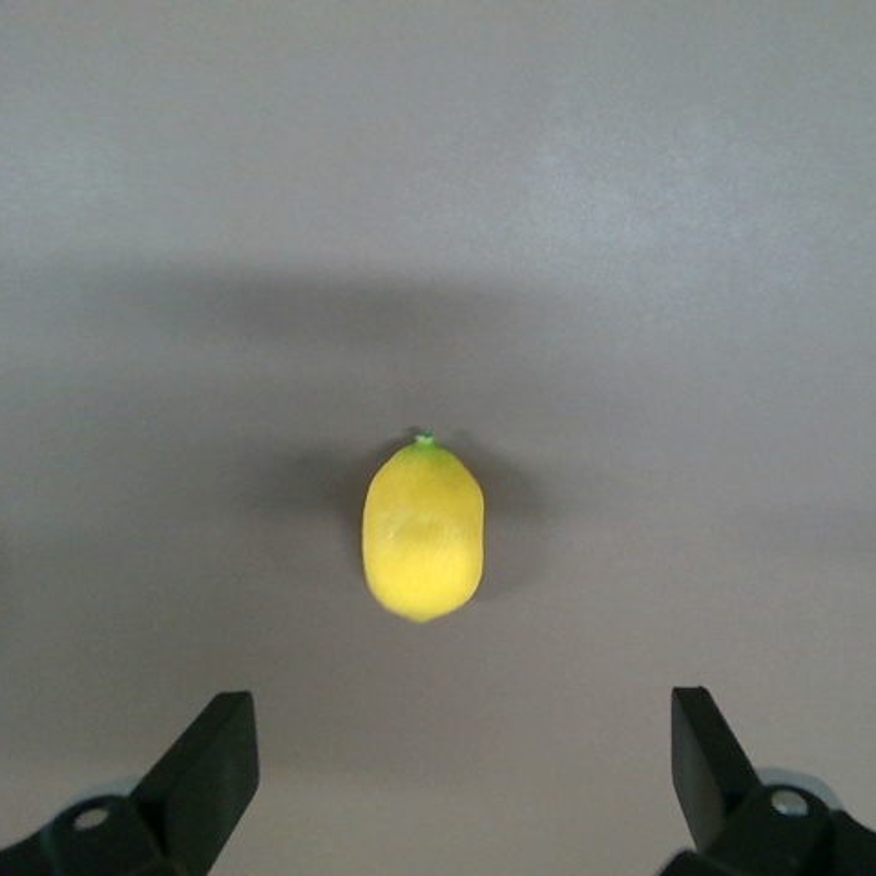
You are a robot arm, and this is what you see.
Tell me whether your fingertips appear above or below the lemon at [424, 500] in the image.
In the image, the fingertips are below the lemon at [424, 500].
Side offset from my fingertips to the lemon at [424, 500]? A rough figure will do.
3 centimetres to the left to line up with the lemon at [424, 500].
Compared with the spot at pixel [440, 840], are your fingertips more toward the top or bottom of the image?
The fingertips are closer to the top edge than the spot at pixel [440, 840].
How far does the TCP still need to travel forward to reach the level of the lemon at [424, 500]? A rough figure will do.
16 centimetres along the approach axis.
